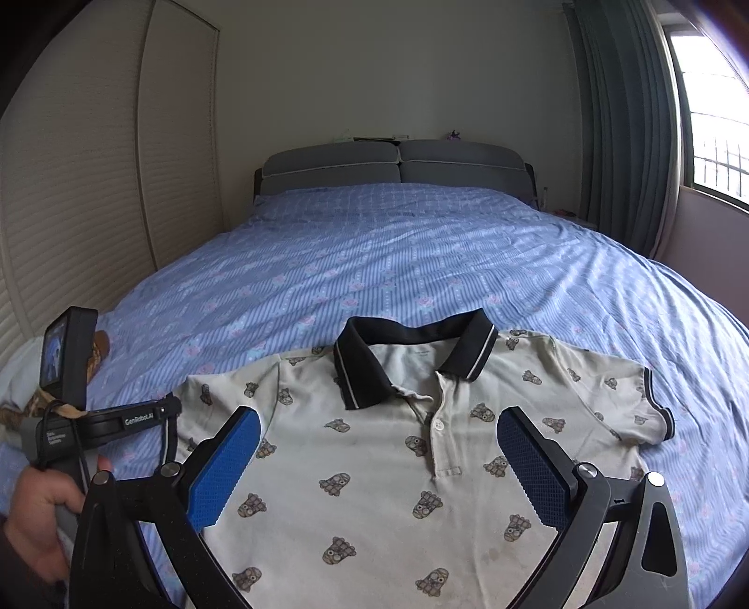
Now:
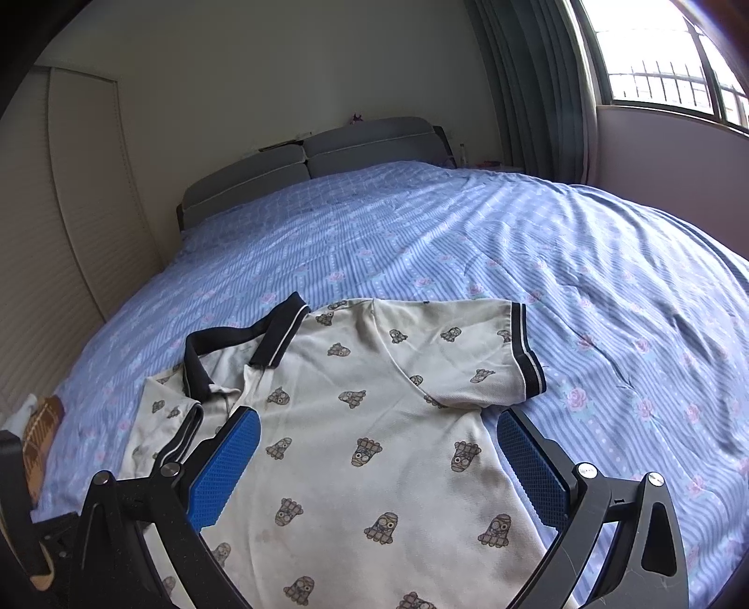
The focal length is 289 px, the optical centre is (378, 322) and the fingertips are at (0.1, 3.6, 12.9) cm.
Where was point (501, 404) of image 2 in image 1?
[649, 443]
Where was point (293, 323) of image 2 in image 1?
[487, 340]
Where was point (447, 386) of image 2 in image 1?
[620, 424]
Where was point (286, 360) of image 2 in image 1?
[483, 376]
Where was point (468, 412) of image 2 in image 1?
[633, 445]
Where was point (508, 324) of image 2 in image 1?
[642, 383]
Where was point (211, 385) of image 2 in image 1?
[394, 386]
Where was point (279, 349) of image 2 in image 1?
[477, 364]
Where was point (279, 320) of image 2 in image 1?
[472, 334]
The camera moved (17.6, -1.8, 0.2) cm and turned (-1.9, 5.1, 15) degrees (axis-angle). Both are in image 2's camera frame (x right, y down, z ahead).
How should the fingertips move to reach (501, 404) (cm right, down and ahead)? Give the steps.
Same point in image 1: (649, 443)
Lens distortion: too large to triangulate
Depth by eye: about 18.6 cm
Right of the camera: about 8.7 cm
Down from the camera: about 5.8 cm
From the fingertips = (right, down, depth) - fingertips = (8.7, 5.8, 18.6) - (0.1, 3.6, 12.9) = (8.6, 2.2, 5.7) cm
Between the fingers? no
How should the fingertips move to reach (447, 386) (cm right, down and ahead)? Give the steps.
Same point in image 1: (620, 424)
Lens distortion: too large to triangulate
Depth by eye: about 20.9 cm
Right of the camera: about 5.2 cm
Down from the camera: about 4.8 cm
From the fingertips = (right, down, depth) - fingertips = (5.2, 4.8, 20.9) - (0.1, 3.6, 12.9) = (5.1, 1.2, 8.0) cm
Between the fingers? no
